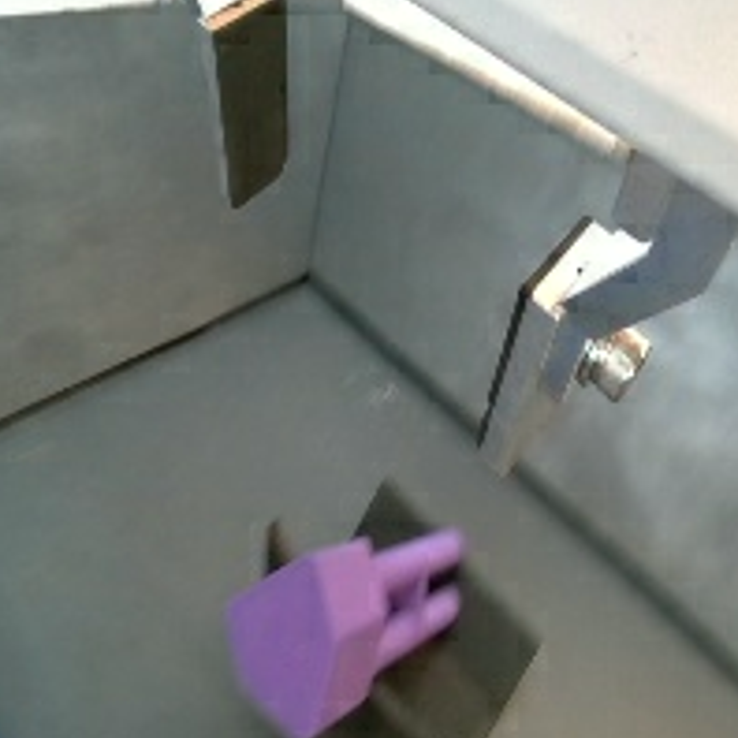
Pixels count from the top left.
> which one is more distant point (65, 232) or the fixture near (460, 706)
point (65, 232)
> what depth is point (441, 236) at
around 53.2 centimetres
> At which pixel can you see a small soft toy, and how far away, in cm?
This photo doesn't show any small soft toy.
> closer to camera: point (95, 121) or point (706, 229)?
point (706, 229)
